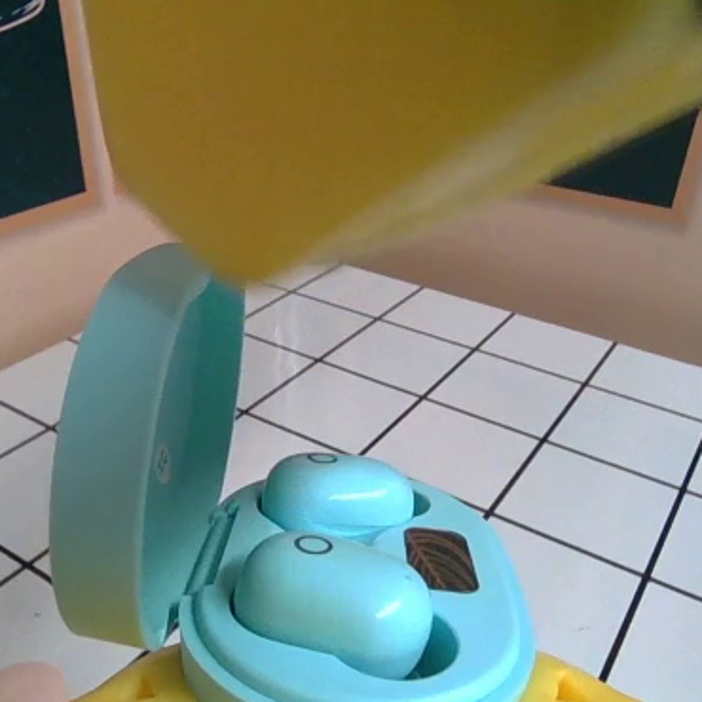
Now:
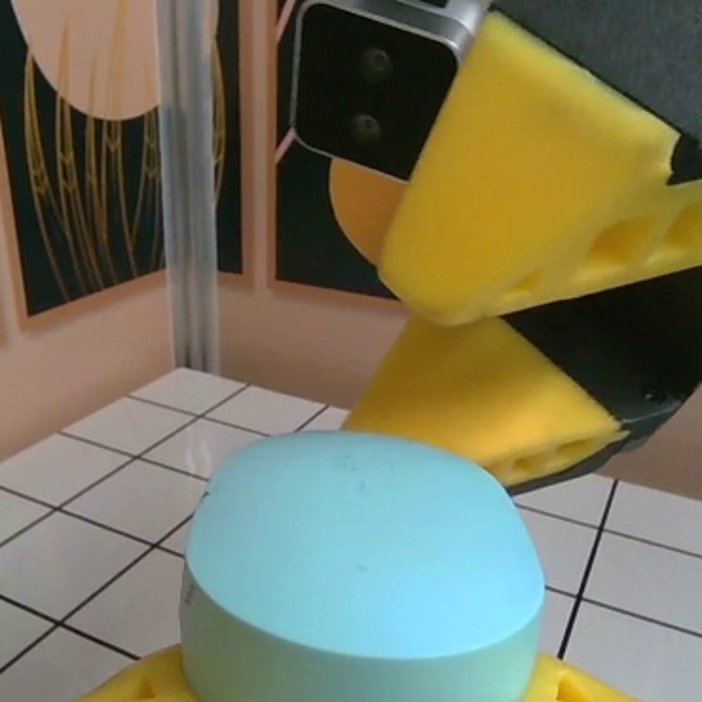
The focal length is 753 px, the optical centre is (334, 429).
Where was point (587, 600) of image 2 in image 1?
[691, 493]
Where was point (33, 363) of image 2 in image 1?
[127, 228]
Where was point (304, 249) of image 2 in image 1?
hidden
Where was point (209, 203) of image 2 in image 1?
hidden
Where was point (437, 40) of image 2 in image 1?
out of view
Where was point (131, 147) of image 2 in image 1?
hidden
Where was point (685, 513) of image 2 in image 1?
out of view
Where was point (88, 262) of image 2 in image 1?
hidden
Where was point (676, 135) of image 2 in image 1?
out of view
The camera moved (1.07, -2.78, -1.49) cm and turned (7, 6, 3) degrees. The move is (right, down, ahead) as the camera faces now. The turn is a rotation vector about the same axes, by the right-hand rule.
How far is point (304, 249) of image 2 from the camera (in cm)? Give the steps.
Same point in image 1: hidden, so can't triangulate
Depth by eye ≈ 81.9 cm
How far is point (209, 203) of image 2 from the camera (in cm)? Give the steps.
Same point in image 1: hidden, so can't triangulate
Depth by eye ≈ 83.5 cm
